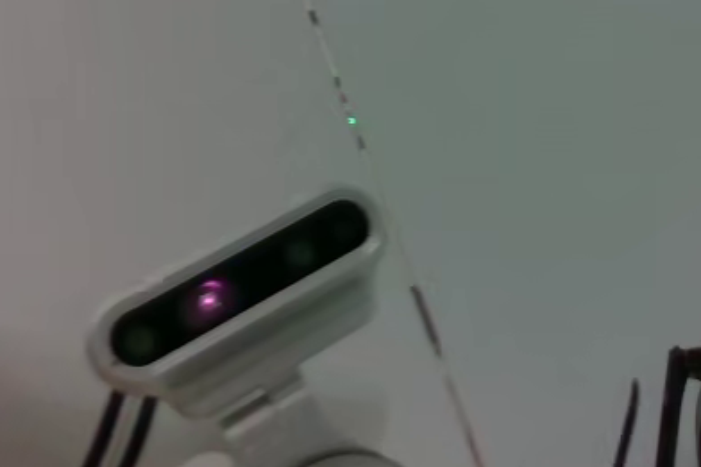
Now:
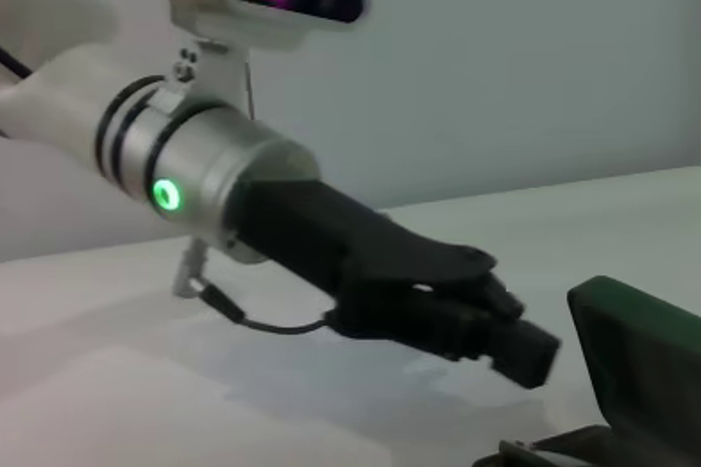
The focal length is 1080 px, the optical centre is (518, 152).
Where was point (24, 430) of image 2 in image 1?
out of view
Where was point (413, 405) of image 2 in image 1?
out of view
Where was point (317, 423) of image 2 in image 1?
out of view
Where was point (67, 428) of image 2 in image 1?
out of view
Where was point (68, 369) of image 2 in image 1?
out of view
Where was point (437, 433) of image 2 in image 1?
out of view
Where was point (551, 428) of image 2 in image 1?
out of view
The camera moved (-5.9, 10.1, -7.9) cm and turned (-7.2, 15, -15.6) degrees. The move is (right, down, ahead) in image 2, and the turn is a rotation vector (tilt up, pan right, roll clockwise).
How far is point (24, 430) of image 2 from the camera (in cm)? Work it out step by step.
Match in image 1: out of view, so can't triangulate
Depth ~ 48.7 cm
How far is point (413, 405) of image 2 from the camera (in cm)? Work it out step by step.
Match in image 1: out of view, so can't triangulate
Depth ~ 50.4 cm
